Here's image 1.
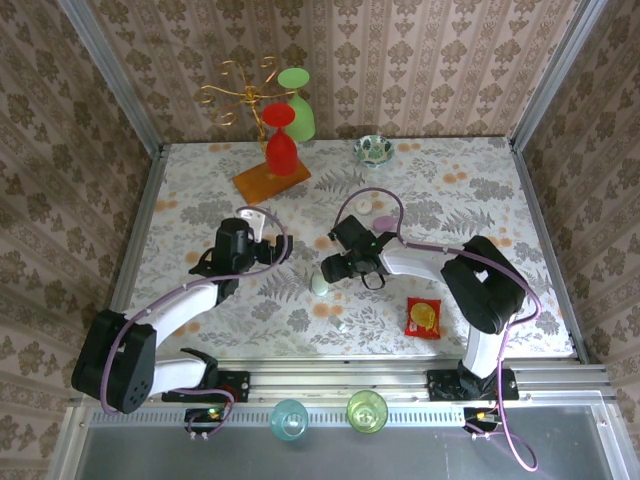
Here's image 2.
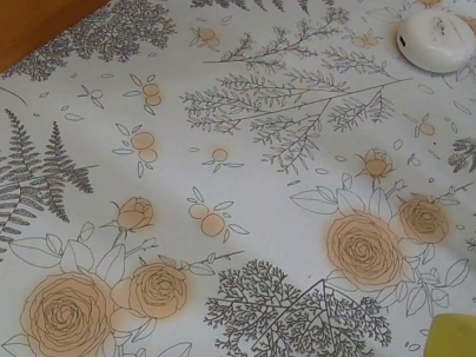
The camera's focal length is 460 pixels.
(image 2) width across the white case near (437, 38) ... 49 millimetres
